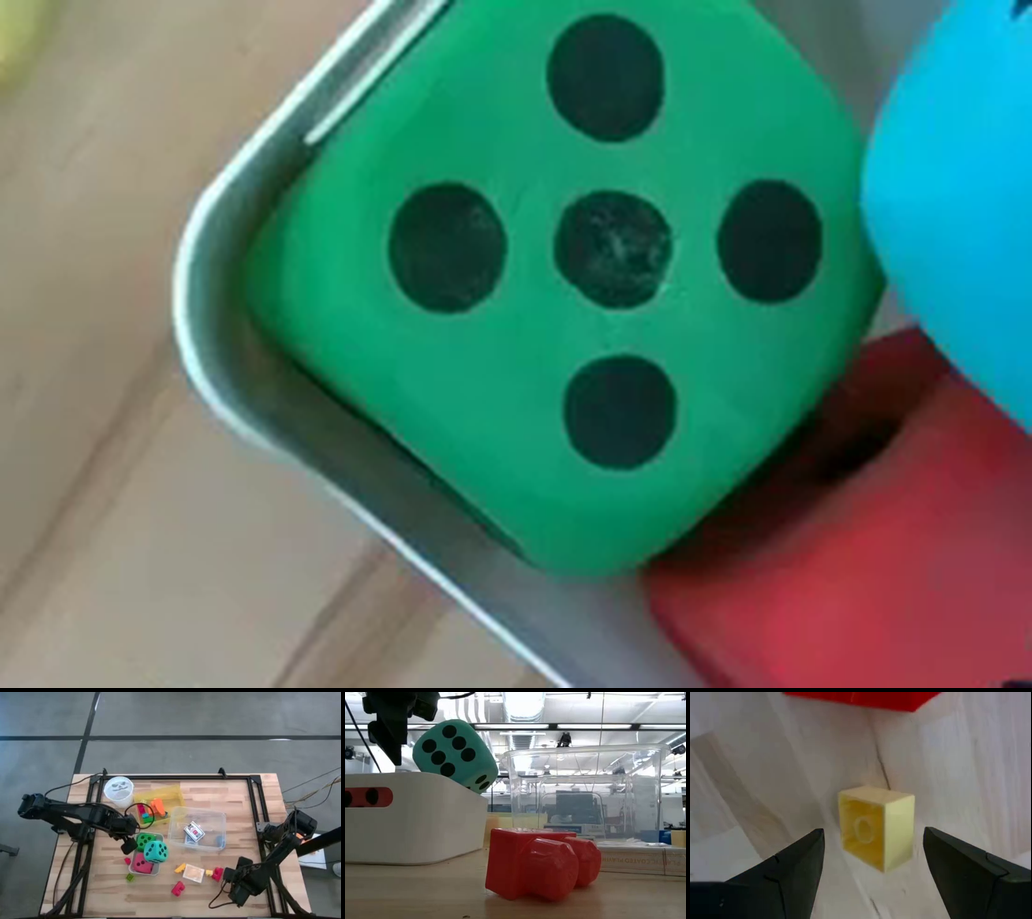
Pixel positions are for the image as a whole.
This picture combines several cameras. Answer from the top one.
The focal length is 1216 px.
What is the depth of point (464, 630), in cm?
25.8
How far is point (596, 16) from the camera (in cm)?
16.7
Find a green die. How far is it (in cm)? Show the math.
Position in the image: (577, 244)
Endpoints: (415, 451), (775, 36)
Size in the image = √((775 − 415)² + (451 − 36)²) = 549 px
Physical size ≈ 7.9 cm
Depth = focal length × physical size ÷ size in the image = 1216 × 7.9 ÷ 549 = 17.5 cm
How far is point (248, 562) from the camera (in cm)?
24.8
